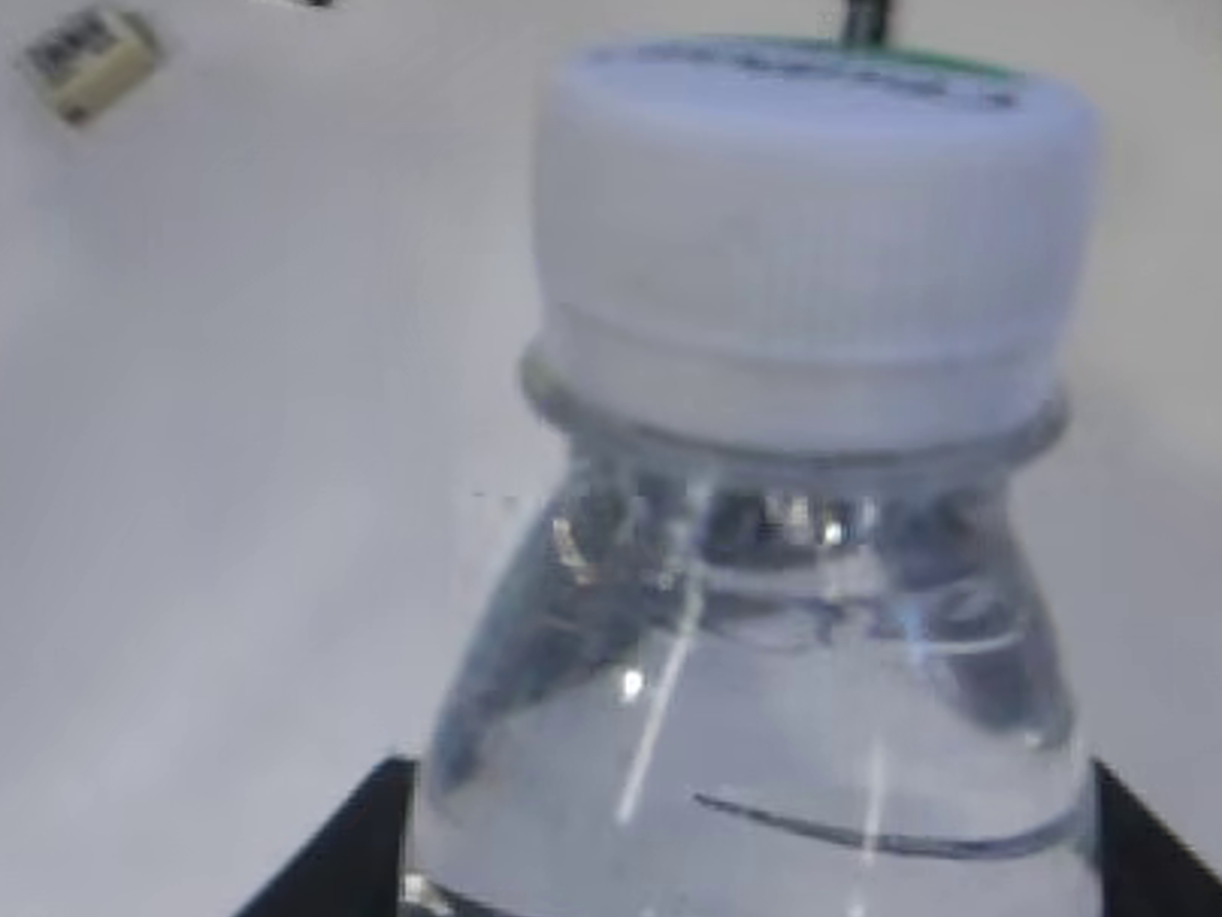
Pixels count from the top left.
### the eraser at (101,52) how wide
Approximately 34 mm

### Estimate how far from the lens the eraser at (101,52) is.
Approximately 413 mm

